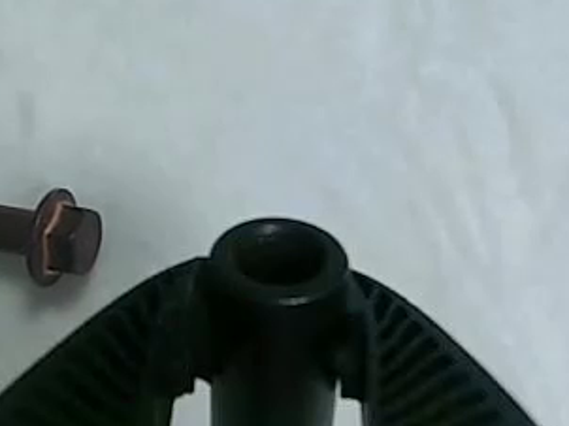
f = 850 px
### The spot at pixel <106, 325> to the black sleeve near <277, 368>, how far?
2.6 centimetres

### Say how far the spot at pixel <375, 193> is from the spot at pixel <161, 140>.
4.9 centimetres

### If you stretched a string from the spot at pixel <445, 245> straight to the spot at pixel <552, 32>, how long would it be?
5.2 centimetres

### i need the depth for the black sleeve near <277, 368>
12.5 centimetres

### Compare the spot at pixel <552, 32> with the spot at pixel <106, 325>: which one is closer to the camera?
The spot at pixel <106, 325>

